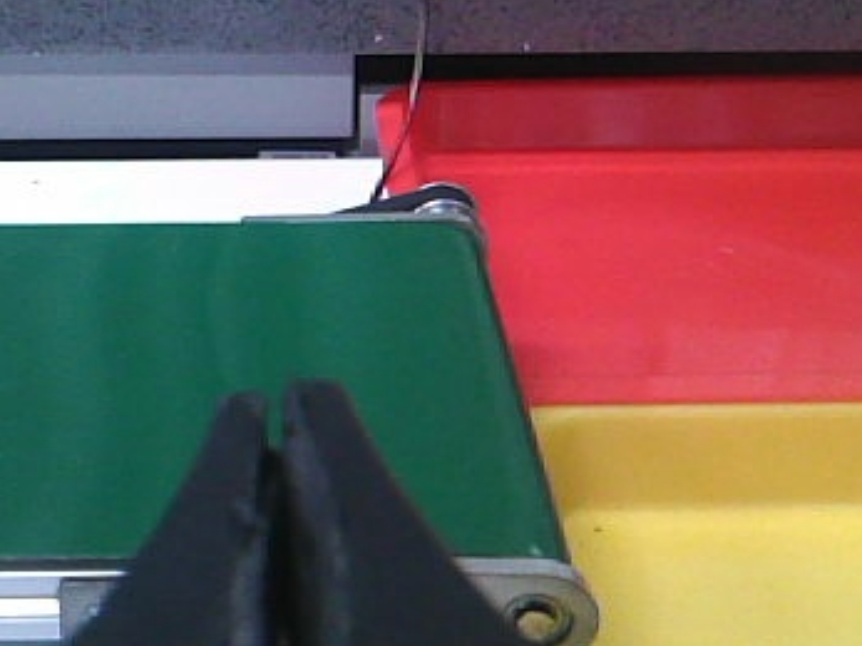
Which lateral direction should the end effector move to get clear of the yellow plastic tray at column 830, row 582? -> Left
From the camera's view, is the red plastic tray at column 709, row 239 to the left of my hand? -> No
To put the red plastic tray at column 709, row 239 at the yellow plastic tray at column 830, row 582, which way in the frame must it move? Answer with up or down. -> Down
